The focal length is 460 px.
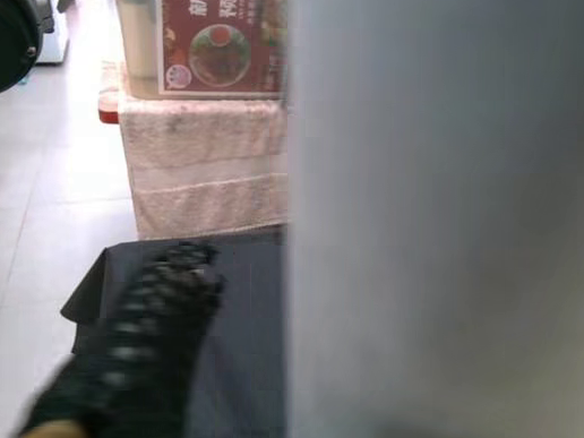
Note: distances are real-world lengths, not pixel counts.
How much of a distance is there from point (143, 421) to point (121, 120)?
54.0cm

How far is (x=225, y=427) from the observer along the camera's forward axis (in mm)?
245

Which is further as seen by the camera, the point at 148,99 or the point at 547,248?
the point at 148,99

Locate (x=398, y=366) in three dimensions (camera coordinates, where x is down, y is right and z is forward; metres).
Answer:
(0.018, 0.013, 0.056)

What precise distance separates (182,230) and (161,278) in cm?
58.9

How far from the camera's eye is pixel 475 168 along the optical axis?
0.043 m

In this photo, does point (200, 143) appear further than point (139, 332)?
Yes

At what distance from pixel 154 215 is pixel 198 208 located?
0.061 m

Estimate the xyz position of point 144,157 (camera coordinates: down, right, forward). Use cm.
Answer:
(-7.8, -18.9, 58.8)

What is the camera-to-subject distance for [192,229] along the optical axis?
2.178 ft

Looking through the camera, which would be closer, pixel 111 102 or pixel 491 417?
pixel 491 417

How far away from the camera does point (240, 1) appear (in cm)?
55.2

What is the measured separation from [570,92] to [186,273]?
0.072 meters

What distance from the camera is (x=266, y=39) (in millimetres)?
580

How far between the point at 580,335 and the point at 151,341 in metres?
0.063

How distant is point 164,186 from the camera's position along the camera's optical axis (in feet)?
2.021

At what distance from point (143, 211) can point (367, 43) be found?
0.621 meters

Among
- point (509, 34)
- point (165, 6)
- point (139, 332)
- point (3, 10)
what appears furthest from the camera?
point (165, 6)

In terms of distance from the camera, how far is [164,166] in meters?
0.601

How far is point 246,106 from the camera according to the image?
0.600 meters

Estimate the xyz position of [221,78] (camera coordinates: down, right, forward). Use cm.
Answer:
(-18.0, -9.1, 59.3)

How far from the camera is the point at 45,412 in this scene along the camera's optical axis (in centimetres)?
6.6

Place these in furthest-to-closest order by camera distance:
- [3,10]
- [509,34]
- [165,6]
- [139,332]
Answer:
1. [165,6]
2. [3,10]
3. [139,332]
4. [509,34]
